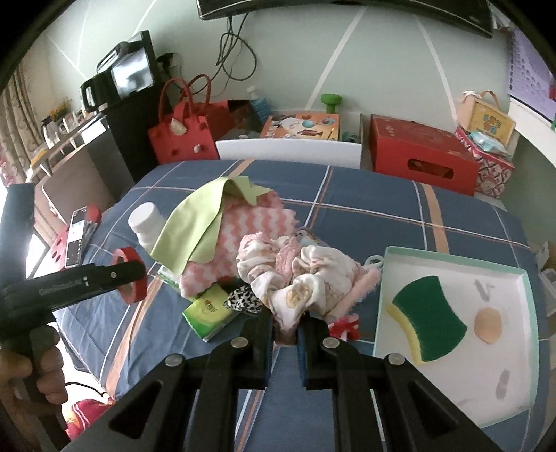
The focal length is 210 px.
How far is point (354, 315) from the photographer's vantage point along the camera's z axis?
22.1cm

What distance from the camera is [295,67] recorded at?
1.831 feet

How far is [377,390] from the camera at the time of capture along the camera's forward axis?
0.061 meters

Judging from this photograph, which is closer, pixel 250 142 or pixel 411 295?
pixel 411 295

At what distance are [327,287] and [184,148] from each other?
699 millimetres

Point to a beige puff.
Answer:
[488,325]

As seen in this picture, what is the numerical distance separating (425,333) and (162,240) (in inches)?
12.02

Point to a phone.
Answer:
(78, 234)

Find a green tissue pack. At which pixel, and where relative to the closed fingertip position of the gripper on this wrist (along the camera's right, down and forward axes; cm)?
(208, 314), offset (-8.8, 4.7, 10.7)

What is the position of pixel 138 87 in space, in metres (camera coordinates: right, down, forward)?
(-0.600, -0.666, 0.562)

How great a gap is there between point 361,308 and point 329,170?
1.033ft

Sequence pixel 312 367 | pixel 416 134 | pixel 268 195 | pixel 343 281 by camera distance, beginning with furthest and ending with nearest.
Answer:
1. pixel 416 134
2. pixel 268 195
3. pixel 343 281
4. pixel 312 367

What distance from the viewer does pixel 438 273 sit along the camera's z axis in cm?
24.4

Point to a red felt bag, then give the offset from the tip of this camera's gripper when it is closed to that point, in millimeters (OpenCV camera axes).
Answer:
(182, 136), offset (-319, -390, 447)

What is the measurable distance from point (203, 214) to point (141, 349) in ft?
0.698

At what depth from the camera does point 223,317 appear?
9.24 inches

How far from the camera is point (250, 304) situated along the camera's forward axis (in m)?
0.213

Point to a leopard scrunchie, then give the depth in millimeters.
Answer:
[243, 300], 216 millimeters

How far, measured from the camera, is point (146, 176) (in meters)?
0.561

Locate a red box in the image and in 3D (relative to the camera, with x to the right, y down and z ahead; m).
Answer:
(422,156), at (0.369, -0.232, 0.438)

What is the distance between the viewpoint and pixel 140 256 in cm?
34.1

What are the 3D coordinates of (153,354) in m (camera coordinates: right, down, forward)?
(-0.171, 0.147, 0.223)

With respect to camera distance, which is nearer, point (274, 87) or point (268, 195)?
point (268, 195)
